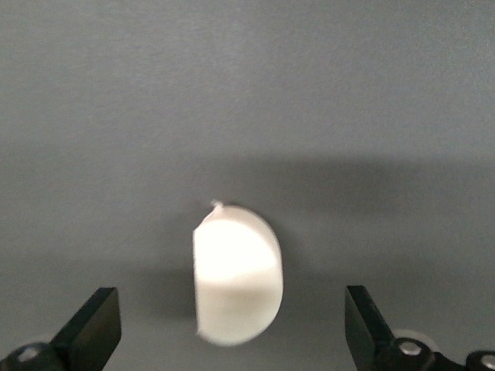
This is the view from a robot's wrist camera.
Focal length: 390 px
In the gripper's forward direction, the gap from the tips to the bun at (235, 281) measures 21 millimetres.
